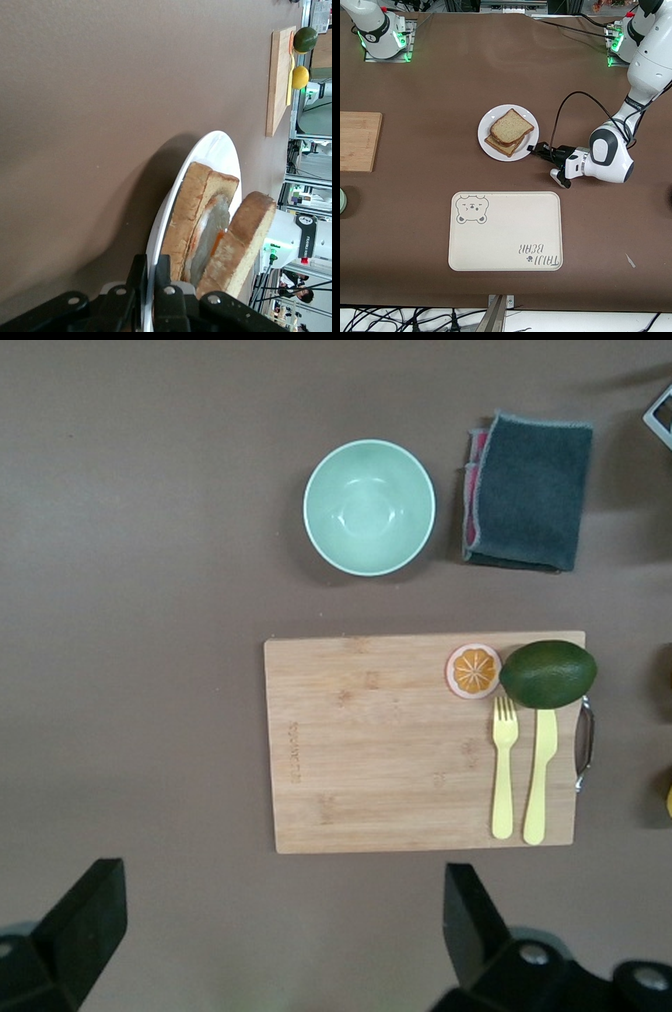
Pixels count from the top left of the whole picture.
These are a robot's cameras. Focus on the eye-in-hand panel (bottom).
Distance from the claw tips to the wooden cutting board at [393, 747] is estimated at four hundred eighteen millimetres.
